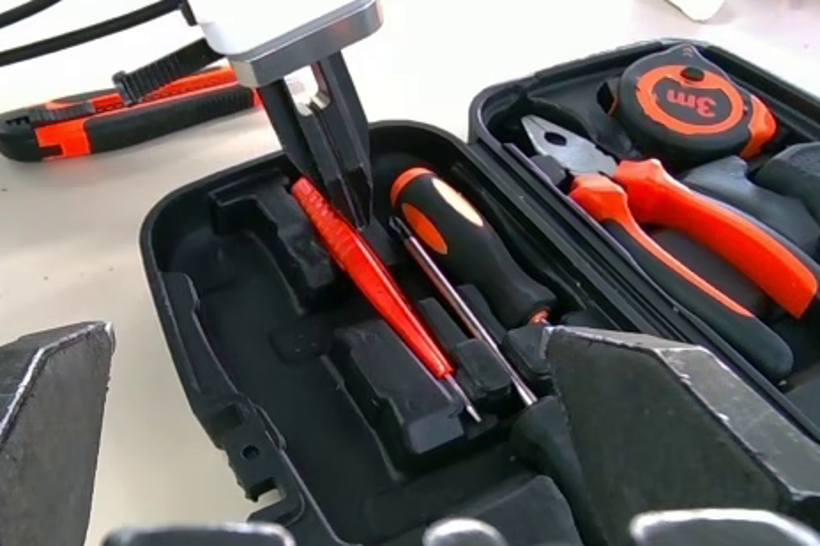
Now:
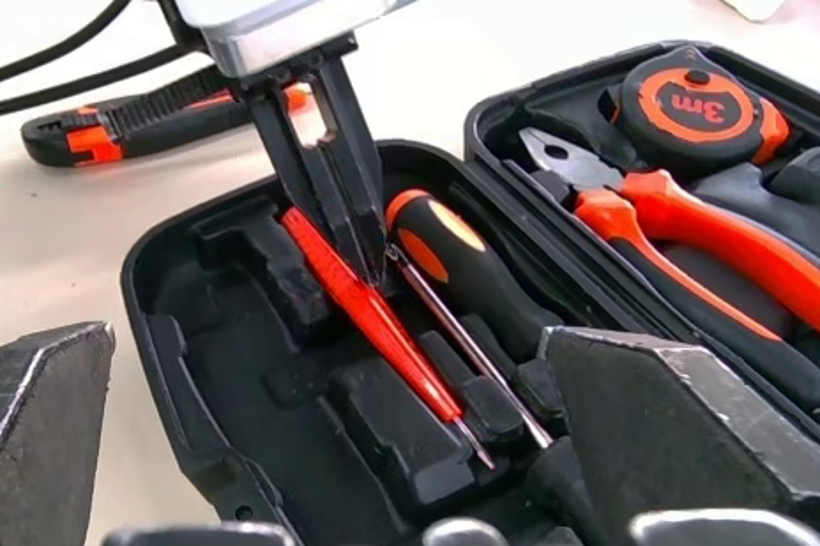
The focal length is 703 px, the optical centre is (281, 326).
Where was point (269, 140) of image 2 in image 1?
moved
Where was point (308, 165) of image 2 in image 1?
moved
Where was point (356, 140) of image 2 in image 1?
moved
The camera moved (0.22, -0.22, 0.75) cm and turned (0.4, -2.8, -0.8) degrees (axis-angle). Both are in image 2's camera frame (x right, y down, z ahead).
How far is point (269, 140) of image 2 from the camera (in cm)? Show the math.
In image 1: it moved, so can't triangulate
Depth by eye ≈ 21.5 cm
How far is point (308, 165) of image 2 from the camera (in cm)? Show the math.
In image 1: it moved, so can't triangulate
Depth by eye ≈ 21.7 cm
